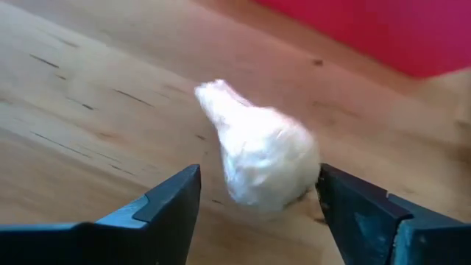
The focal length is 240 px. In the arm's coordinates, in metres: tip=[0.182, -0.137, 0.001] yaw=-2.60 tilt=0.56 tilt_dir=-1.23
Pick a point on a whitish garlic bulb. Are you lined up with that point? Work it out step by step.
Whitish garlic bulb: at (265, 158)
Where the gripper would land: (263, 173)
Gap right in the picture ≈ -0.003 m
Gap up in the picture ≈ 0.004 m
Picture right, in the arm's axes = (cos(yaw), sin(yaw)) = (cos(-2.60), sin(-2.60)) = (-0.857, -0.516)
Picture up, in the arm's axes = (-sin(yaw), cos(yaw)) = (0.516, -0.857)
Move = gap right × picture right + gap up × picture up = -0.003 × (-0.857, -0.516) + 0.004 × (0.516, -0.857) = (0.005, -0.002) m
Target = tip + move = (0.182, -0.137) + (0.005, -0.002) = (0.187, -0.139) m
Distance to move = √(0.005² + (-0.002)²) = 0.005 m
Lined up (within 0.02 m)? 0.005 < 0.02, so yes
